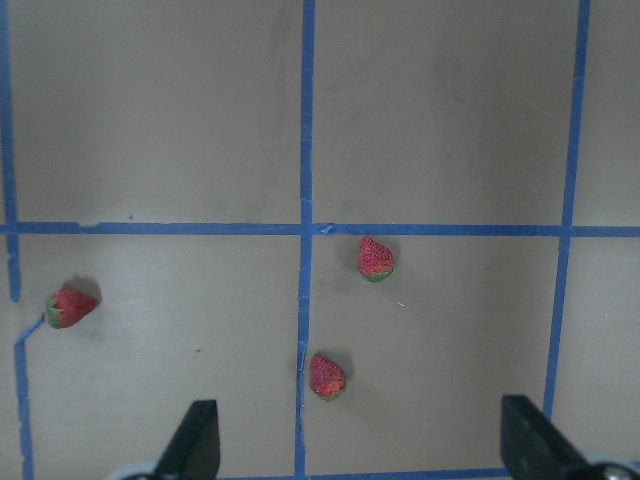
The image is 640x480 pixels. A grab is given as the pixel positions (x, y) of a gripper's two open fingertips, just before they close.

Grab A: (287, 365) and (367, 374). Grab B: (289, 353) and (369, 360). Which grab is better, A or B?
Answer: A

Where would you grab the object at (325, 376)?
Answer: [[298, 380], [354, 368]]

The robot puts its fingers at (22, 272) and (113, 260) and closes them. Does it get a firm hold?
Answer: No

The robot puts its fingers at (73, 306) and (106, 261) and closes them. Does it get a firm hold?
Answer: No

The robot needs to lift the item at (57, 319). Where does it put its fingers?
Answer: [[55, 277], [92, 327]]

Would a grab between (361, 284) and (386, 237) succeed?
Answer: Yes

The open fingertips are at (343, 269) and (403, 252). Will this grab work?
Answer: Yes

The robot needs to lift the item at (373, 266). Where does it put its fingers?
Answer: [[344, 257], [401, 258]]

